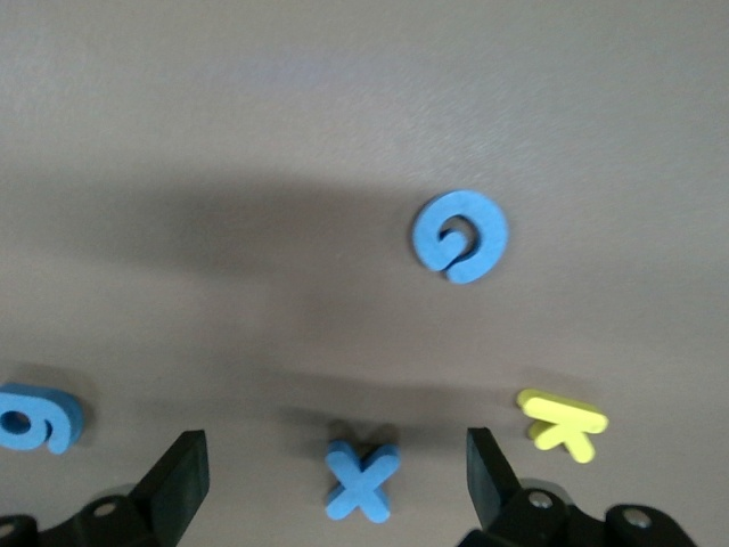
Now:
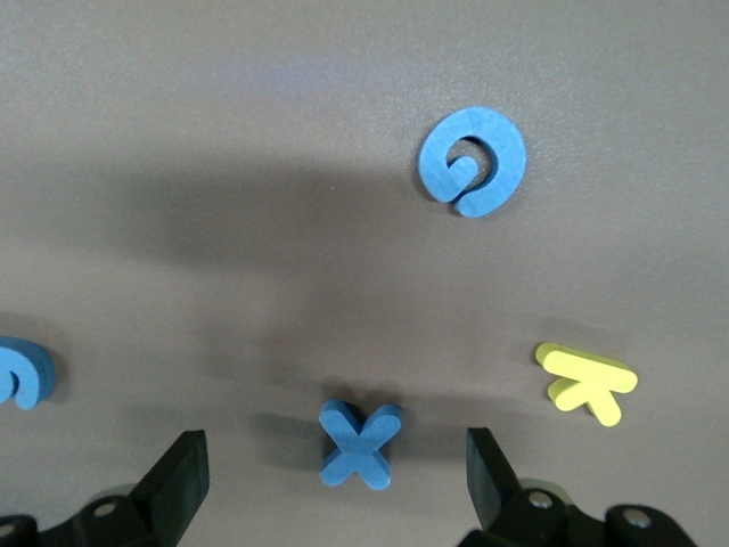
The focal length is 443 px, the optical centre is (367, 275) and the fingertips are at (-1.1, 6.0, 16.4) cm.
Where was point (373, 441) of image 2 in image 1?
[374, 479]
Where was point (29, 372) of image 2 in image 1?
[60, 419]
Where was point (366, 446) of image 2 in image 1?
[367, 483]
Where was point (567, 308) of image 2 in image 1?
[545, 358]
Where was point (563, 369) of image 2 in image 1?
[542, 413]
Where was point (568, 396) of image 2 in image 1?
[547, 436]
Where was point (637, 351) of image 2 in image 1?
[606, 397]
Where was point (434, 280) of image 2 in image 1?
[428, 335]
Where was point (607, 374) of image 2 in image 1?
[581, 417]
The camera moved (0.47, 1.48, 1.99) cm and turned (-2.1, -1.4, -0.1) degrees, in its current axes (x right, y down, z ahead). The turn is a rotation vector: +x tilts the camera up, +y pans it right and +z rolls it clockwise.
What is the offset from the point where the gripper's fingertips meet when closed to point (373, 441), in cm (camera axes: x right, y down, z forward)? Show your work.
Same point in image 1: (374, 479)
Lens distortion: small
Without the rotation = (374, 479) rotated by (2.1, 1.4, 0.1) degrees = (384, 460)
Parallax in y = 460 - 441 = 19 px
Pixels from centre = 460 - 275 = 185 px
Depth = (focal length × move down - pixels from centre × move ahead) / parallax = (443 × 1.48 - 185 × 1.99) / 19 = (655.64 - 368.15) / 19 = 287.49 / 19 = 15.1 cm
Right of the camera = (x - centre x) × depth / focal length = (373 - 367) × 15.1 / 443 = 0.2 cm
Down from the camera = (y - centre y) × depth / focal length = (441 - 275) × 15.1 / 443 = 5.7 cm
Offset = (right, down, depth) - fingertips = (0.2, 5.7, 15.1) - (-1.1, 6.0, 16.4) = (1.3, -0.3, -1.3) cm
Is that point where the fingertips would close? yes
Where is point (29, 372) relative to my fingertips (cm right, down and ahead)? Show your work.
Same point in image 1: (60, 419)
Lens distortion: small
Without the rotation = (60, 419) rotated by (2.1, 1.4, 0.1) degrees = (79, 399)
Parallax in x = 79 - 29 = 50 px
Pixels from centre = 79 - 367 = -288 px
Depth = (focal length × move right - pixels from centre × move ahead) / parallax = (443 × 0.47 - (-288) × 1.99) / 50 = (208.21 - (-573.12)) / 50 = 781.33 / 50 = 15.6 cm
Right of the camera ≈ -12.1 cm
Down from the camera ≈ 3.5 cm
Offset = (right, down, depth) - fingertips = (-12.1, 3.5, 15.6) - (-1.1, 6.0, 16.4) = (-11.0, -2.5, -0.8) cm
Is that point where the fingertips would close? no
